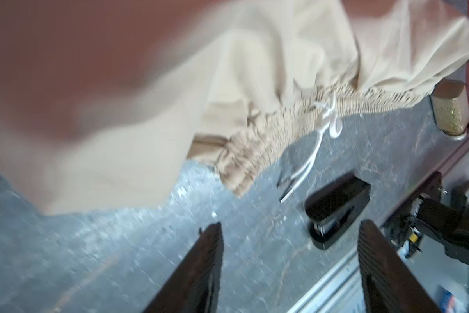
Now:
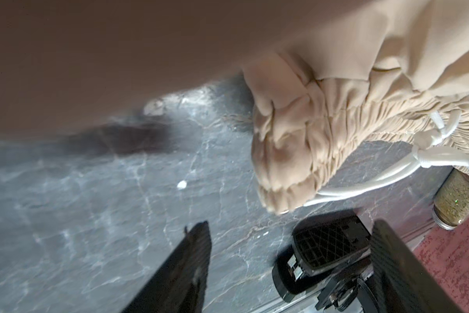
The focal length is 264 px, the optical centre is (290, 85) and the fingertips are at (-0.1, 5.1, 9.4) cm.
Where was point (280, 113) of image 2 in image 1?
[217, 161]
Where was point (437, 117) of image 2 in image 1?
[319, 103]
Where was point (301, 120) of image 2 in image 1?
[227, 158]
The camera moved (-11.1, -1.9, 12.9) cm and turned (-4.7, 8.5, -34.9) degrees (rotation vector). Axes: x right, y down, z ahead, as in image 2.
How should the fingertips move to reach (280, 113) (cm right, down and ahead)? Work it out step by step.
Match in image 1: (217, 161)
Lens distortion: small
With the camera's turn undone = (217, 161) rotated by (4.7, -8.5, 34.9) degrees = (150, 74)
Parallax in x = 150 - 280 = -130 px
Pixels from centre = 150 - 290 = -140 px
Depth = (focal length * move right - pixels from centre * move ahead) / parallax = (264 * (-11.1) - (-140) * 12.9) / (-130) = (-2930.4 - (-1806)) / (-130) = -1124.4 / (-130) = 8.6 cm
Right of the camera = (x - centre x) * depth / focal length = (280 - 290) * 8.6 / 264 = -0.3 cm
Down from the camera = (y - centre y) * depth / focal length = (113 - 85) * 8.6 / 264 = 0.9 cm
Offset = (right, down, depth) - fingertips = (-0.3, 0.9, 8.6) - (-0.1, 5.1, 9.4) = (-0.2, -4.2, -0.8) cm
Would closing now pinch that exact spot? no
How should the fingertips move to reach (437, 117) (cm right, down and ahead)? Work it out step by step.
Match in image 1: (319, 103)
Lens distortion: small
With the camera's turn undone = (319, 103) rotated by (4.7, -8.5, 34.9) degrees = (273, 84)
Parallax in x = 273 - 437 = -164 px
Pixels from centre = 273 - 290 = -17 px
Depth = (focal length * move right - pixels from centre * move ahead) / parallax = (264 * (-11.1) - (-17) * 12.9) / (-164) = (-2930.4 - (-219.3)) / (-164) = -2711.1 / (-164) = 16.5 cm
Right of the camera = (x - centre x) * depth / focal length = (437 - 290) * 16.5 / 264 = 9.2 cm
Down from the camera = (y - centre y) * depth / focal length = (117 - 85) * 16.5 / 264 = 2.0 cm
Offset = (right, down, depth) - fingertips = (9.2, 2.0, 16.5) - (-0.1, 5.1, 9.4) = (9.3, -3.1, 7.1) cm
Would closing now pinch that exact spot? no
